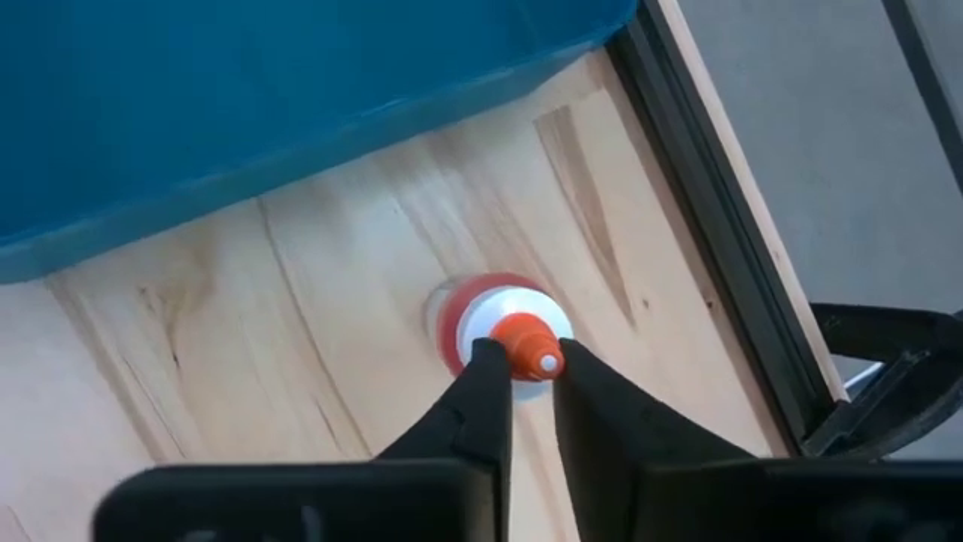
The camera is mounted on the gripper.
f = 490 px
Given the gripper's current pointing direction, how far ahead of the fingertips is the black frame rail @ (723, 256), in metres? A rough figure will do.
0.12 m.

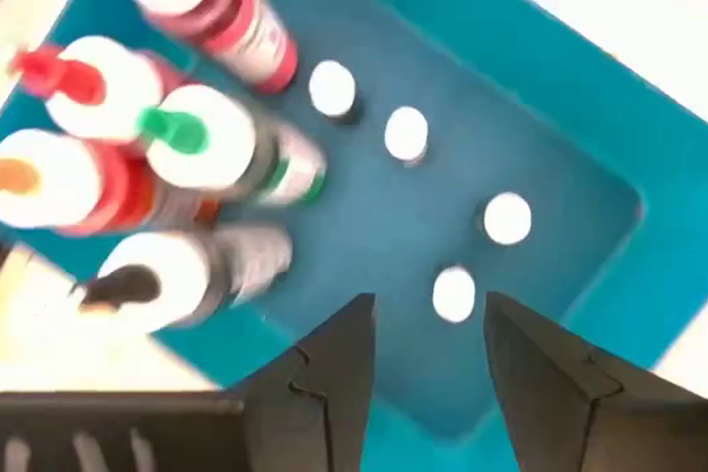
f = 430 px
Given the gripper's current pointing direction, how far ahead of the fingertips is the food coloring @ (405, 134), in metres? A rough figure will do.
0.07 m.

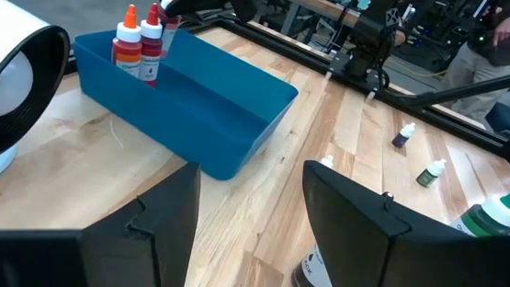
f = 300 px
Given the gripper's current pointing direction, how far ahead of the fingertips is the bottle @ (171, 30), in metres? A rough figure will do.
0.33 m.

